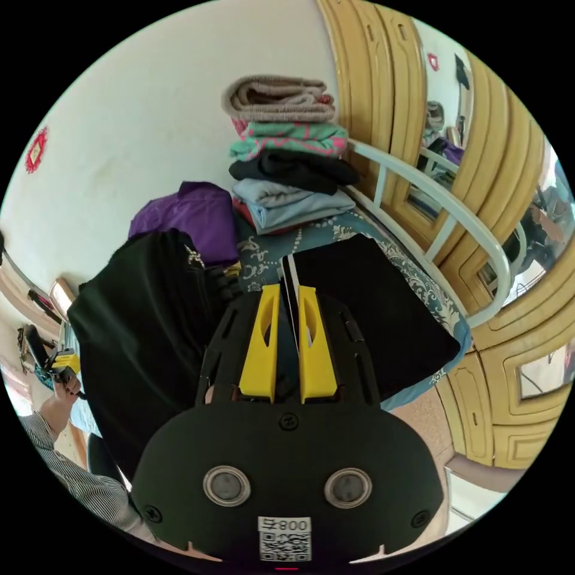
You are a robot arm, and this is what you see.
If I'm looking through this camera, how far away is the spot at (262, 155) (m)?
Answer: I'd estimate 0.32 m.
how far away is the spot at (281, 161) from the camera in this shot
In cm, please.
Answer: It's 33 cm away.
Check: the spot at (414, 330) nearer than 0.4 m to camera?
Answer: yes
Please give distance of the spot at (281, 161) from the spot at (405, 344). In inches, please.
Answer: I'd say 19 in.
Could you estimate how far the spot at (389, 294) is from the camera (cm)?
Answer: That's 31 cm.
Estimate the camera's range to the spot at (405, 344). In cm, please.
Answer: It's 26 cm away.
